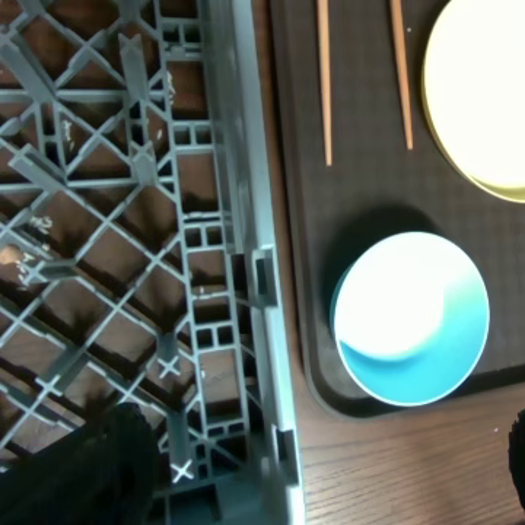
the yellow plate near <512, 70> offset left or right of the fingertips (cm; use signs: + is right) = +15.7
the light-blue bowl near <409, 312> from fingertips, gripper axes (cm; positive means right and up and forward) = [+6.2, -12.6, +24.6]
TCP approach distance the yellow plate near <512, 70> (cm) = 36.7
